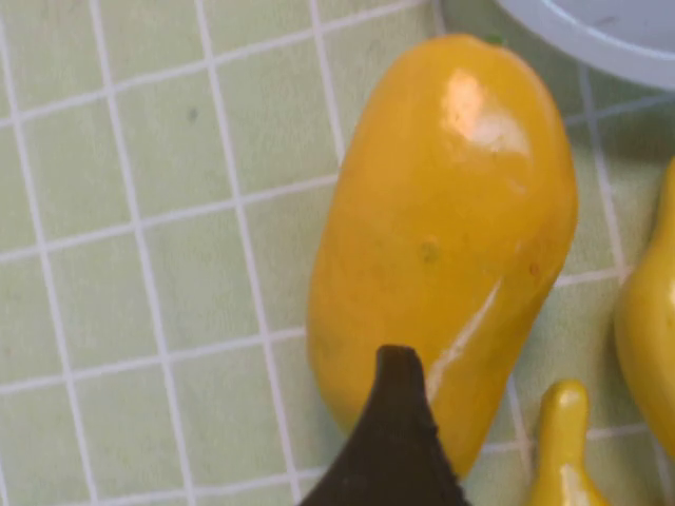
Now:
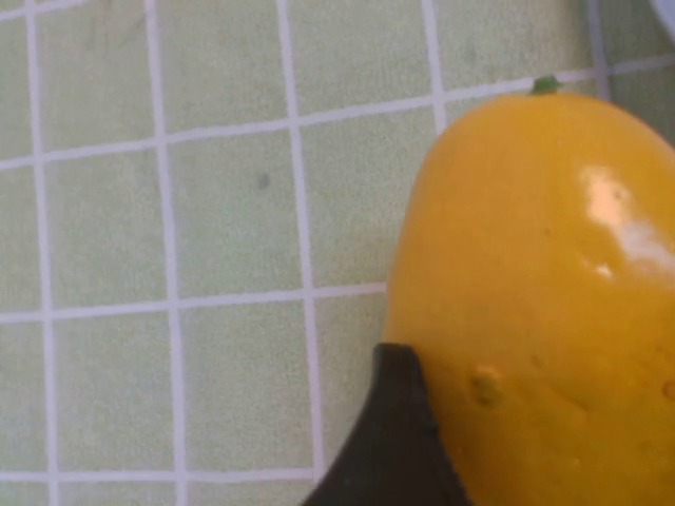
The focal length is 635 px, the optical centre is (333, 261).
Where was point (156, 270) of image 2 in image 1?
[120, 198]
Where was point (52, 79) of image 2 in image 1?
[16, 52]
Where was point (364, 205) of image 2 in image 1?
[272, 124]
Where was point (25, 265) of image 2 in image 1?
[19, 207]
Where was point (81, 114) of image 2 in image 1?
[43, 78]
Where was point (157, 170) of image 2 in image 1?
[109, 116]
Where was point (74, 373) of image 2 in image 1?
[69, 288]
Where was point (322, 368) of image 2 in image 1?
[256, 259]
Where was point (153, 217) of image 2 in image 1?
[111, 156]
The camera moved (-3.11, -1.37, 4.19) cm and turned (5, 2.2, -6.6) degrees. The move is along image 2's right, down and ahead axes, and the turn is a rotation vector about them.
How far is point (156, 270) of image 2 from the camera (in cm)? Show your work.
Same point in image 1: (120, 198)
Lens distortion: small
With the camera's turn undone = (120, 198) rotated by (-5, -2.2, 6.6) degrees = (100, 227)
Parallax in x = 100 - 156 = -56 px
Pixels from centre = 100 - 333 = -233 px
Depth = (focal length · move right - pixels from centre · move ahead) / parallax = (635 · (-3.11) - (-233) · 4.19) / (-56) = (-1974.85 - (-976.27)) / (-56) = -998.58 / (-56) = 17.8 cm
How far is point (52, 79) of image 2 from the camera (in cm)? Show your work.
Same point in image 1: (16, 52)
Lens distortion: small
With the camera's turn undone = (16, 52) rotated by (-5, -2.2, 6.6) degrees = (17, 73)
Parallax in x = 17 - 52 = -35 px
Pixels from centre = 17 - 333 = -316 px
Depth = (focal length · move right - pixels from centre · move ahead) / parallax = (635 · (-3.11) - (-316) · 4.19) / (-35) = (-1974.85 - (-1324.04)) / (-35) = -650.81 / (-35) = 18.6 cm
